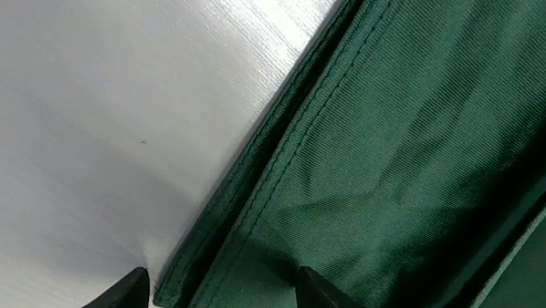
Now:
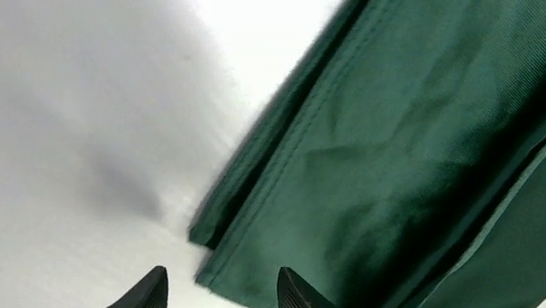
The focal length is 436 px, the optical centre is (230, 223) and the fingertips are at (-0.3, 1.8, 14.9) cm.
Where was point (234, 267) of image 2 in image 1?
out of view
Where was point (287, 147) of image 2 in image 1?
[255, 207]
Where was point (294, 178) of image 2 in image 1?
[266, 236]
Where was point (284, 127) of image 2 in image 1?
[250, 185]
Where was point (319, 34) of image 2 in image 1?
[282, 84]
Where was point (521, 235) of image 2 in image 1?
[533, 278]
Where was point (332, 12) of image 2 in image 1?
[295, 59]
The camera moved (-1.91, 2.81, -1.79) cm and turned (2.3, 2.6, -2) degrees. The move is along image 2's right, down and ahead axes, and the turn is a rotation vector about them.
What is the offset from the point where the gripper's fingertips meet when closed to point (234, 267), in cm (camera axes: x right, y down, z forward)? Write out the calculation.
In image 1: out of view, so can't triangulate
Depth by eye ≈ 18.6 cm
Right of the camera = (x - centre x) · depth / focal length = (234 - 230) · 18.6 / 436 = 0.2 cm
Down from the camera = (y - centre y) · depth / focal length = (267 - 223) · 18.6 / 436 = 1.9 cm
Offset = (right, down, depth) - fingertips = (0.2, 1.9, 18.6) - (-0.3, 1.8, 14.9) = (0.5, 0.1, 3.7) cm
Would closing now pinch that exact spot? no
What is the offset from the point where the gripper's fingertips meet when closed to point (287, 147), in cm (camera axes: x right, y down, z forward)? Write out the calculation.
In image 1: (255, 207)
Lens distortion: small
With the camera's turn undone = (255, 207) rotated by (-2.3, -2.6, 2) degrees = (235, 225)
Disparity in y = 225 - 147 = 78 px
Pixels from centre = 225 - 223 = 2 px
Depth = (focal length · move down - pixels from centre · move ahead) / disparity = (436 · 2.81 - 2 · (-1.79)) / 78 = (1225.16 - (-3.58)) / 78 = 1228.74 / 78 = 15.8 cm
Right of the camera = (x - centre x) · depth / focal length = (287 - 230) · 15.8 / 436 = 2.1 cm
Down from the camera = (y - centre y) · depth / focal length = (147 - 223) · 15.8 / 436 = -2.8 cm
Offset = (right, down, depth) - fingertips = (2.1, -2.8, 15.8) - (-0.3, 1.8, 14.9) = (2.4, -4.6, 0.9) cm
Would closing now pinch that exact spot? no
